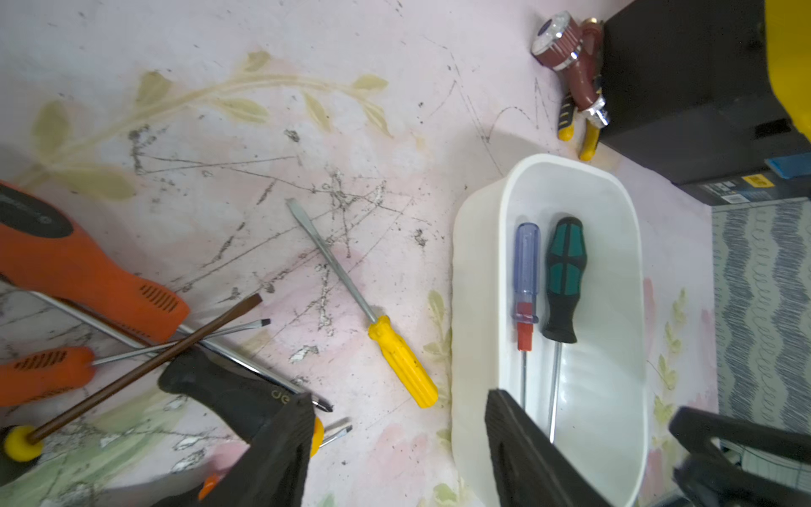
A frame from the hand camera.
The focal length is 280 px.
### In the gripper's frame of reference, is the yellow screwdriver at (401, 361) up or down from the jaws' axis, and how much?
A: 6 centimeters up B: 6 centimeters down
B

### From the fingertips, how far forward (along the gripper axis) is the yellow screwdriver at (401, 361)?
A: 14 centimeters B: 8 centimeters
B

